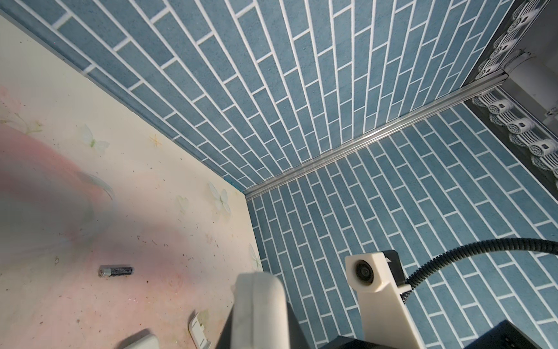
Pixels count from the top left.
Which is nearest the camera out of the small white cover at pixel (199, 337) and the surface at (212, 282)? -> The small white cover at pixel (199, 337)
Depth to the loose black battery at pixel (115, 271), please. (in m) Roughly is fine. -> 0.25 meters
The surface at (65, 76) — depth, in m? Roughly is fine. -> 0.30 meters
